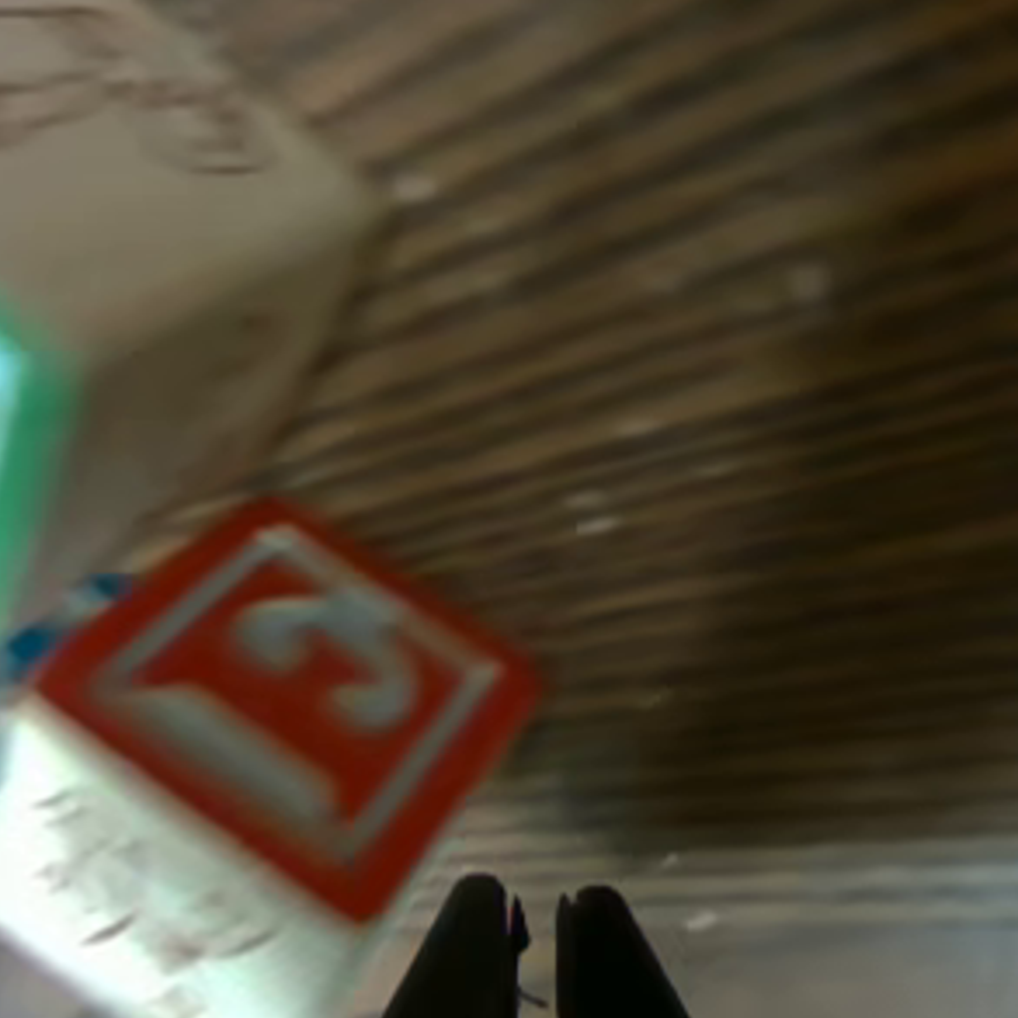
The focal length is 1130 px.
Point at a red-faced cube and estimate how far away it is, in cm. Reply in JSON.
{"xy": [255, 738], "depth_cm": 8.0}
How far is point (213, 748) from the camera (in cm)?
7.8
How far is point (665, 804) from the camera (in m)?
0.098
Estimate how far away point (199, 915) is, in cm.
7.8
